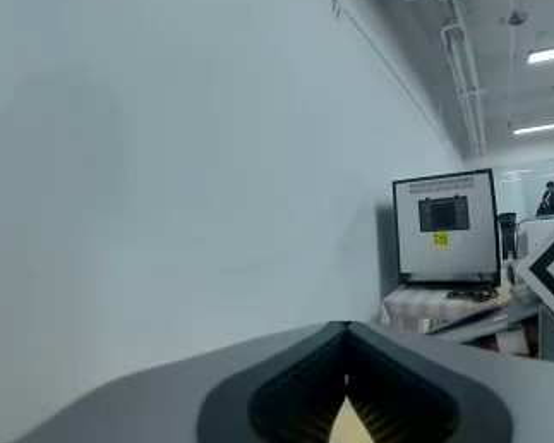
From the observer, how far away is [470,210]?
798 mm

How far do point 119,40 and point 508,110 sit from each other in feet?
20.597

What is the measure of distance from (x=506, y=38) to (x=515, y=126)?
2440 millimetres

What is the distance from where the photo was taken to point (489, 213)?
29.50 inches

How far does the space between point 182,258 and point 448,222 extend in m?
0.910

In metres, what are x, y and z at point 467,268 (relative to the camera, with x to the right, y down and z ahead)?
(0.711, 0.199, 0.814)

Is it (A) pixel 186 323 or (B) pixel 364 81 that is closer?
(A) pixel 186 323

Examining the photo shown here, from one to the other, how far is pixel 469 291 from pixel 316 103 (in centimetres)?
89.7

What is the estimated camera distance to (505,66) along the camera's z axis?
2.635m

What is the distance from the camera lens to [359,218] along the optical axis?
1.005 metres

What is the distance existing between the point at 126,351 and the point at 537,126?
6.451 meters

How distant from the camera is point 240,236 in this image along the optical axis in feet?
2.018

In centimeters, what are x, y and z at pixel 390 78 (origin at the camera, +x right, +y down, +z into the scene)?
(71.5, -95.5, 144.3)

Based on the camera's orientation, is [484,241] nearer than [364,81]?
Yes

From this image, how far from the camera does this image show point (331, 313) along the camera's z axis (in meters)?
0.834

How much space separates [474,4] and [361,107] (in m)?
2.730

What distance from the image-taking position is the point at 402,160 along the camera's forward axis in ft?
4.788

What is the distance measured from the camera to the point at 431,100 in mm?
2582

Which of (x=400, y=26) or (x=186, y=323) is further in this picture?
(x=400, y=26)

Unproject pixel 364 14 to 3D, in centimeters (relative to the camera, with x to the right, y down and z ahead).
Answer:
(50.1, -134.4, 130.9)

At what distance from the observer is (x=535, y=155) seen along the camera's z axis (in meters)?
3.532

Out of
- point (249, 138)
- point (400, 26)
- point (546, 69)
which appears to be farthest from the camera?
point (546, 69)

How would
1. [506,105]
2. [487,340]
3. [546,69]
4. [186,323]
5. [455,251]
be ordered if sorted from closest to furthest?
[487,340] → [186,323] → [455,251] → [546,69] → [506,105]
